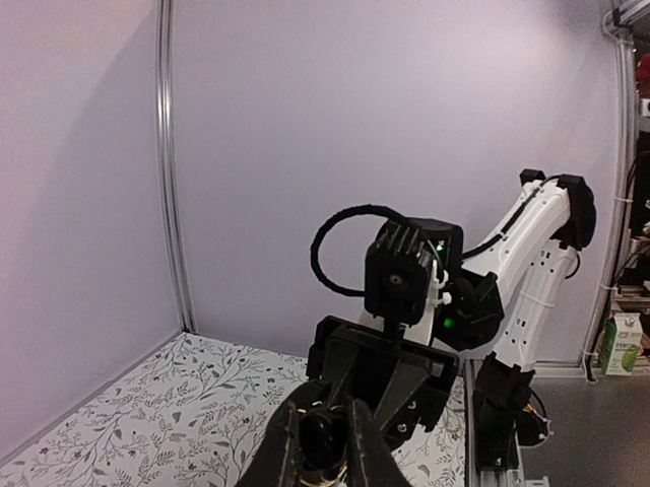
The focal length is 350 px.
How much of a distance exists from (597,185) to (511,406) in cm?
45.6

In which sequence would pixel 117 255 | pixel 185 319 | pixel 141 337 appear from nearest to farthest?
1. pixel 117 255
2. pixel 141 337
3. pixel 185 319

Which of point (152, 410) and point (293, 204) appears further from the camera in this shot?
point (293, 204)

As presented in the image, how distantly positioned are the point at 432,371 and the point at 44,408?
2.322 feet

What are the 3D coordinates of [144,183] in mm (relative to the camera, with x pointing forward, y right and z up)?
(761, -431, 135)

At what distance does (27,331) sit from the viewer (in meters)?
0.460

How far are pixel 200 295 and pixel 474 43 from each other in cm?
88.6

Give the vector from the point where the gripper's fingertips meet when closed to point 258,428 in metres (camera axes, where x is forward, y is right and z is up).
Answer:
(0.439, -0.110, -0.277)

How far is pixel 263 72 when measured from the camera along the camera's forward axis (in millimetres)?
690

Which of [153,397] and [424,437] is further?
[153,397]

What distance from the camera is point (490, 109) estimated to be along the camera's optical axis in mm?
572

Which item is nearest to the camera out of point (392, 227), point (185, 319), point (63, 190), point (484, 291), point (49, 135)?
point (392, 227)

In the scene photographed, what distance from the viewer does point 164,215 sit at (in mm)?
832

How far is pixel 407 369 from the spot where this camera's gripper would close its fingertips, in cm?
11.3

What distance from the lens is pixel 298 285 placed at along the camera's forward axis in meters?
0.788

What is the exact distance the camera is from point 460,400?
0.577 m

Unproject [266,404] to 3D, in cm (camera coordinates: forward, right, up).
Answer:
(59.9, -10.5, -31.3)

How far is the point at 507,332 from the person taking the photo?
45.3 cm

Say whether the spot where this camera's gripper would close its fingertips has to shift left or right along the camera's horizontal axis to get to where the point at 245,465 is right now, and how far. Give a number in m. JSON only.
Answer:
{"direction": "left", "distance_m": 0.119}

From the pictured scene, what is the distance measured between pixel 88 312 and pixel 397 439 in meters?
0.679

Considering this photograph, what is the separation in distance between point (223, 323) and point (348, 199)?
18.90 inches

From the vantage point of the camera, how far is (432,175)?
639 millimetres

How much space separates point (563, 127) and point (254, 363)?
81.3 centimetres

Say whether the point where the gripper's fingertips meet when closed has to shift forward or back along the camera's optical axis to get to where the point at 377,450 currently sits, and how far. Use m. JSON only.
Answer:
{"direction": "back", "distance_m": 0.028}

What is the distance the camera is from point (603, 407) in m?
0.464

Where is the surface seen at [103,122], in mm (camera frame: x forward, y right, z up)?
(614, -469, 250)

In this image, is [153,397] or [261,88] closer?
[153,397]
